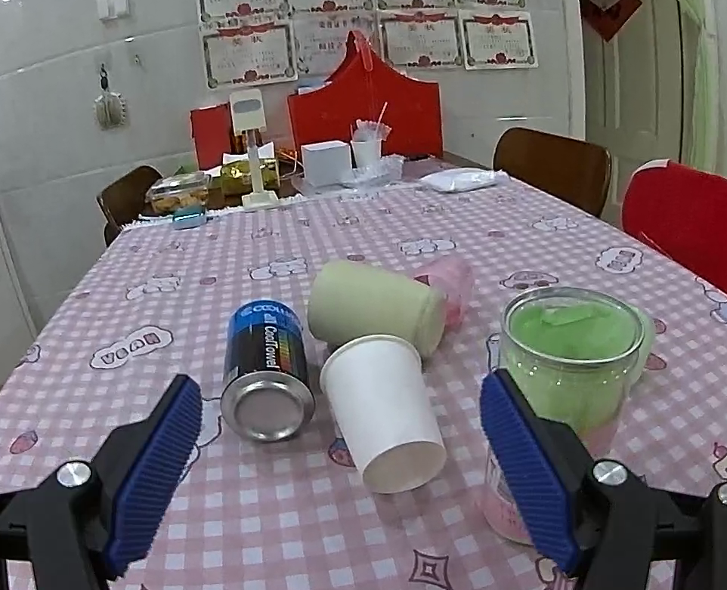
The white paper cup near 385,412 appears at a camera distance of 27.6 cm.
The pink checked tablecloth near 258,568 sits 23.4 cm from the camera.
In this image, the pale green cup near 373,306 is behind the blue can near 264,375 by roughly 8.1 cm.
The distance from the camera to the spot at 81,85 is 115.4 cm.
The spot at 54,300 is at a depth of 142.2 cm.
